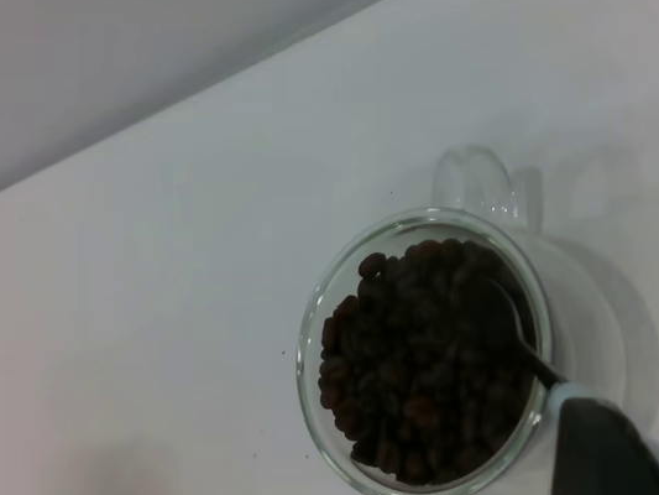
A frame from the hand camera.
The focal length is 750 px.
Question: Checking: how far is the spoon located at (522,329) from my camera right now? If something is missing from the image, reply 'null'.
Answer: The camera sees the spoon located at (522,329) at a depth of 21.8 centimetres.

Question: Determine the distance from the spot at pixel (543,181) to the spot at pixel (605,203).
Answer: The distance of the spot at pixel (543,181) from the spot at pixel (605,203) is about 2.7 centimetres.

